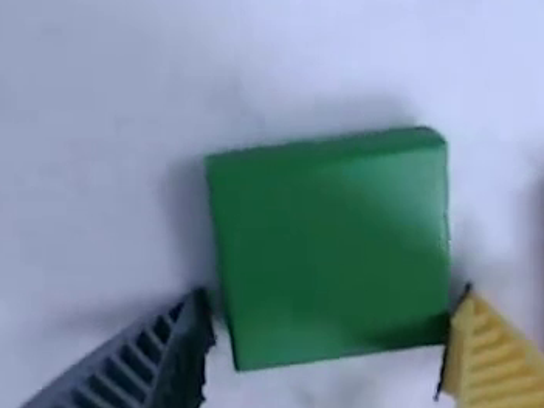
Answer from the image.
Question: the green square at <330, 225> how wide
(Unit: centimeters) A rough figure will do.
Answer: 3

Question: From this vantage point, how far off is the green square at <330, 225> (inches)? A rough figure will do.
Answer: 4

